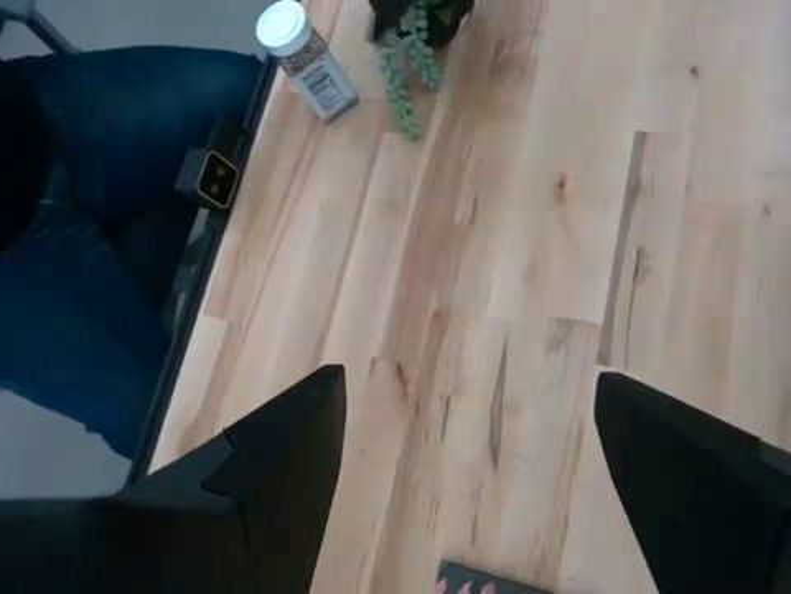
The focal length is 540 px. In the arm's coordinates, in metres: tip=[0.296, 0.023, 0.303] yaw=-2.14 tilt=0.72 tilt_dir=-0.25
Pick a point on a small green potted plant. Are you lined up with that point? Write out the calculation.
Small green potted plant: at (416, 25)
Going straight down, the gripper lands at: (550, 452)
Gap right in the image ≈ -0.084 m
Gap up in the image ≈ 0.344 m
Image right, in the arm's axes = (cos(yaw), sin(yaw)) = (cos(-2.14), sin(-2.14)) = (-0.539, -0.842)
Image up, in the arm's axes = (-sin(yaw), cos(yaw)) = (0.842, -0.539)
Move = gap right × image right + gap up × image up = -0.084 × (-0.539, -0.842) + 0.344 × (0.842, -0.539) = (0.335, -0.115) m
Target = tip + move = (0.296, 0.023) + (0.335, -0.115) = (0.631, -0.092) m
Length of the move = √(0.335² + (-0.115)²) = 0.354 m
Lined up (within 0.02 m)? 0.354 ≥ 0.02, so no
